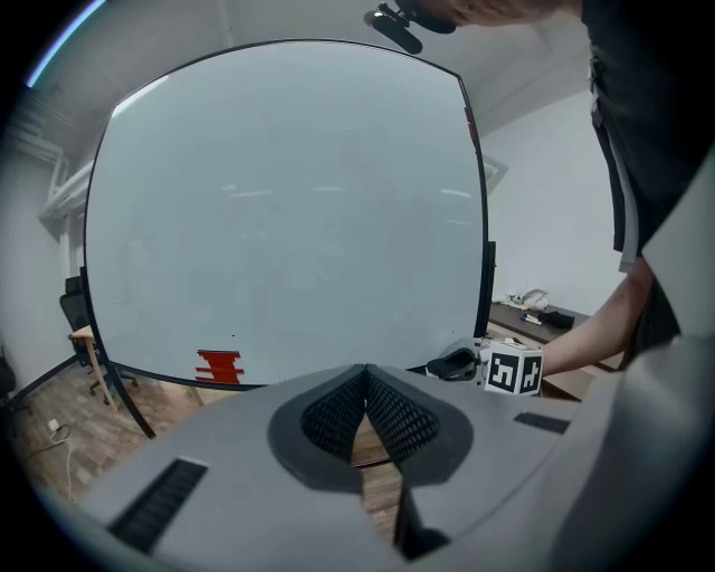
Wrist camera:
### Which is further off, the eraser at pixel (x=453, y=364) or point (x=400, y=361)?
Point (x=400, y=361).

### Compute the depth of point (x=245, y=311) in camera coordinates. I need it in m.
Around 0.287 m.

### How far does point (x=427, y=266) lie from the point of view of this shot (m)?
Around 0.348 m.

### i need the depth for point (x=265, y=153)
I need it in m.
Around 0.244 m.

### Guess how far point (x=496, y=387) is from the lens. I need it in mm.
Around 201 mm.

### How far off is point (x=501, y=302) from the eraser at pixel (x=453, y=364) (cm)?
Around 130.3 cm.

